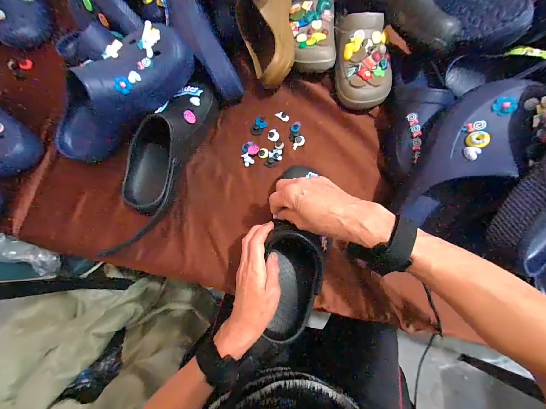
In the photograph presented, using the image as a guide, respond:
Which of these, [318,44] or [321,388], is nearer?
[321,388]

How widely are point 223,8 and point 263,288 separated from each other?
21.46 inches

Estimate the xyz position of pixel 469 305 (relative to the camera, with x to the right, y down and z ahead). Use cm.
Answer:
(18.3, 9.4, 21.9)

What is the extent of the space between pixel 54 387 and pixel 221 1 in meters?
1.128

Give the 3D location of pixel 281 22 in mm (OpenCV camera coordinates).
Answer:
(16, -355, 458)

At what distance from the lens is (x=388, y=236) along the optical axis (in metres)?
0.239

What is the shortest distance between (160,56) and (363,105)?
0.372 metres

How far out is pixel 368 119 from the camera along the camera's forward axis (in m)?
0.492

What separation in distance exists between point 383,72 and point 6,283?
33.24 inches

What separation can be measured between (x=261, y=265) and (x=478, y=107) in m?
0.374

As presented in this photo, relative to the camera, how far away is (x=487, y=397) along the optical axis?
2.536 feet

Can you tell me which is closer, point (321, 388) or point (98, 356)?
point (321, 388)

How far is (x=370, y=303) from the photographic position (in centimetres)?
37.8

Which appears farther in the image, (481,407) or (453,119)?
(481,407)

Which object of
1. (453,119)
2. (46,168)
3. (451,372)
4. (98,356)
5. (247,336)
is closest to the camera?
(247,336)

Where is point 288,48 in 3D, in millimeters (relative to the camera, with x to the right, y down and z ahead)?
(30, -301, 454)

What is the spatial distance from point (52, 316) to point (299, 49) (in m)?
1.059

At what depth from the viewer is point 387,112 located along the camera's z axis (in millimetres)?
469

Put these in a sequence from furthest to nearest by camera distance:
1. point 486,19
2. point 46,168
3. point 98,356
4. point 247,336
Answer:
point 98,356 > point 46,168 > point 486,19 > point 247,336

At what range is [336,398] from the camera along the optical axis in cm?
35.8

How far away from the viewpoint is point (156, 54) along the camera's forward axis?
392 millimetres

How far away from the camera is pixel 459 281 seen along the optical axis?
219 mm

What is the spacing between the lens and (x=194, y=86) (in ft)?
1.494
